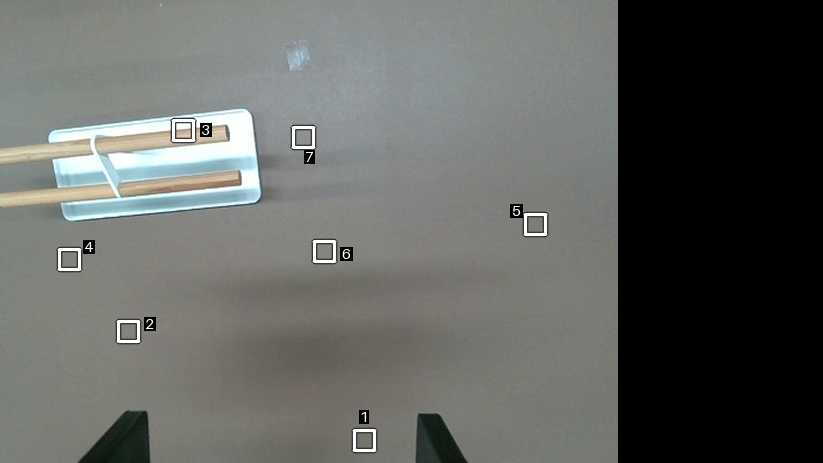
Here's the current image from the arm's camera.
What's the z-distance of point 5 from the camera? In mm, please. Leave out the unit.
513
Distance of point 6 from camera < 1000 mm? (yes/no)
yes
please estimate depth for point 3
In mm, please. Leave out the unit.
398
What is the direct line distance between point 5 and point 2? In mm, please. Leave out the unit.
503
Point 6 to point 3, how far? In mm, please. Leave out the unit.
216
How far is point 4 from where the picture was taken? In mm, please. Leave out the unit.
556
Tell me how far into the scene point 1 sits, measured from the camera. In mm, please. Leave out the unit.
559
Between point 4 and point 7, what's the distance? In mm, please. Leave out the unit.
321
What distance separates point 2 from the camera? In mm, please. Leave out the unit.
563
